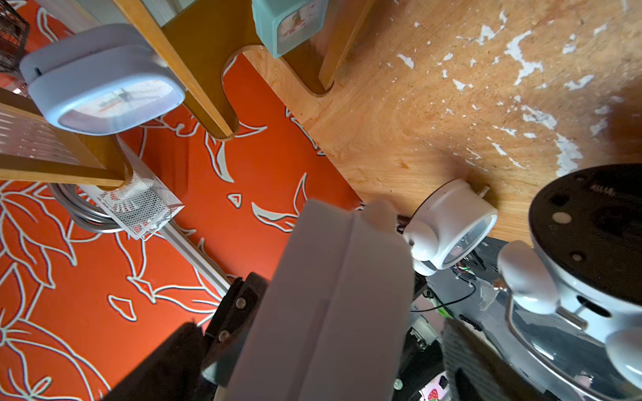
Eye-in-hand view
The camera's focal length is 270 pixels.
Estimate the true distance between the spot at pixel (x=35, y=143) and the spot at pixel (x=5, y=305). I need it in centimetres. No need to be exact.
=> 69 centimetres
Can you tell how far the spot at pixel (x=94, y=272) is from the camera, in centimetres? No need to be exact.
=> 66 centimetres
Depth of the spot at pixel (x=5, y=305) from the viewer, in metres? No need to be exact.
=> 0.63 metres
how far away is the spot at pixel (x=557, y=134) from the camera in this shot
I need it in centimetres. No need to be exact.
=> 18 centimetres
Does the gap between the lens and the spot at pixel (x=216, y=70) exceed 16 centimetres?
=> yep
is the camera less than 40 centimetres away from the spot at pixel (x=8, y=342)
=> nope
